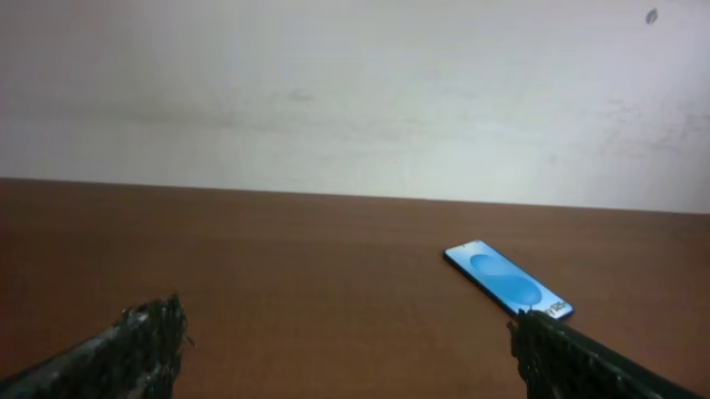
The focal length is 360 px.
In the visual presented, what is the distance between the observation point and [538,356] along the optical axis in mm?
89

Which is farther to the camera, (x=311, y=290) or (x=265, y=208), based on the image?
(x=265, y=208)

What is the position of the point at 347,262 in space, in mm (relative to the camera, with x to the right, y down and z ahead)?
(-10, 83, 482)

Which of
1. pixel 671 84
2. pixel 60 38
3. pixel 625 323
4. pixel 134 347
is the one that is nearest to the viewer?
pixel 134 347

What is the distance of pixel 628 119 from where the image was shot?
2.009 feet

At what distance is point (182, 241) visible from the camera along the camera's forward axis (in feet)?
1.604

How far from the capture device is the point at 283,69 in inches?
21.38

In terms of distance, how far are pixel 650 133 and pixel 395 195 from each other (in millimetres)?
461

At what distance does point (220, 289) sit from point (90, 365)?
37.6cm

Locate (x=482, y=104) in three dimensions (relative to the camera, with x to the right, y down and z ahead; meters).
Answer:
(0.206, -0.155, 0.585)

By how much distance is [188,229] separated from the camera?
20.24 inches

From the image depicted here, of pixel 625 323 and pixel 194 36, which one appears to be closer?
pixel 625 323

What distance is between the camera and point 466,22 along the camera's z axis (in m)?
0.528

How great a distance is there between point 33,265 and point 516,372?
0.552 m

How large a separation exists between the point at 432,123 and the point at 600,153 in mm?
319

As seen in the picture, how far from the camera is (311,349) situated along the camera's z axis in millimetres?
355

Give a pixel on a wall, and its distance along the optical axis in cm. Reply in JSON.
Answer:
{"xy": [355, 90], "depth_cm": 56.3}

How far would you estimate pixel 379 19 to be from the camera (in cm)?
51.9
